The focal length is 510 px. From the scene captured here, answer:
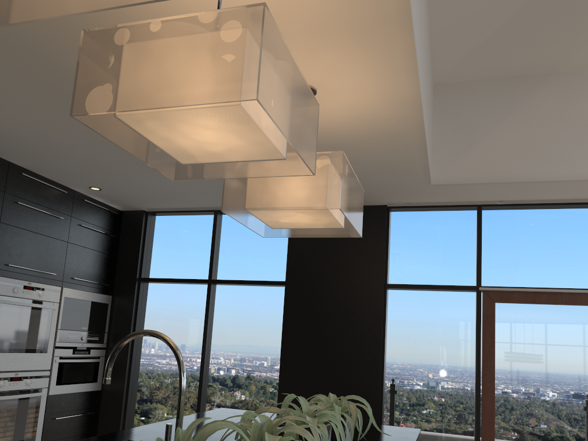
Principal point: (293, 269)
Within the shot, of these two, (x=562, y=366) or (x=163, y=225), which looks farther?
(x=163, y=225)

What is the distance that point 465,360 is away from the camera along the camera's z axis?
413cm

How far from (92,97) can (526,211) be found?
147 inches

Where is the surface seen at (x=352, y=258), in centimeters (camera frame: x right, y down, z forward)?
(52, -10, 444)

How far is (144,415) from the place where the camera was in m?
4.90

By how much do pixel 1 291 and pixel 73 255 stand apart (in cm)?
81

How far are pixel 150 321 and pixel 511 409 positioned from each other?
3.35m

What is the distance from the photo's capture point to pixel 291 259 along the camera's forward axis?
15.1ft

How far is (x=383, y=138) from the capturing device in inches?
120

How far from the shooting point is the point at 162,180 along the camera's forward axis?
4.15 m

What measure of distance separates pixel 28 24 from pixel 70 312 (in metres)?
2.92

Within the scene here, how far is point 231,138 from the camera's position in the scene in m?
1.52

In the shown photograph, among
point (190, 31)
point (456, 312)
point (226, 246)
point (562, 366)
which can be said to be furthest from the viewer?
point (226, 246)

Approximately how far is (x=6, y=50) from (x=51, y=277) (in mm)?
2356

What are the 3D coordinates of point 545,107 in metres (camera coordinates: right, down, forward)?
(1.82, -1.17, 3.68)

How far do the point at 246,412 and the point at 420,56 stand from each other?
1.87 metres

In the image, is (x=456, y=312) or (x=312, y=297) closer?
(x=456, y=312)

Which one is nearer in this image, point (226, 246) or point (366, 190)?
point (366, 190)

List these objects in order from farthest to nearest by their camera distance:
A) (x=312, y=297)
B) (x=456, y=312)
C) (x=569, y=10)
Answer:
(x=312, y=297) → (x=456, y=312) → (x=569, y=10)

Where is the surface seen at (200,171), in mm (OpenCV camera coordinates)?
(-342, -356, 1846)

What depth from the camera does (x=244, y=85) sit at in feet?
4.01

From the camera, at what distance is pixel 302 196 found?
2163 mm

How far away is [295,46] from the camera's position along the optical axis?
218 centimetres
